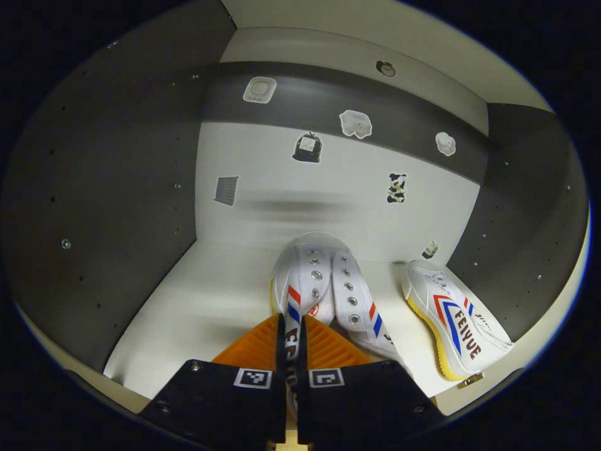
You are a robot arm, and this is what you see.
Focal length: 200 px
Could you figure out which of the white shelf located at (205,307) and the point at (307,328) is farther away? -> the white shelf located at (205,307)
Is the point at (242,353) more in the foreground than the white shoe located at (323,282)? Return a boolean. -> true
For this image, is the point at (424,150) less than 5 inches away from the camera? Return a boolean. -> false
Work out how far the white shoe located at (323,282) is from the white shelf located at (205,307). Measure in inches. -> approximately 4.8 inches
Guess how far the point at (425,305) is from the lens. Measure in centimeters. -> approximately 17.8 centimeters
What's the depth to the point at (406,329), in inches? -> approximately 6.9 inches
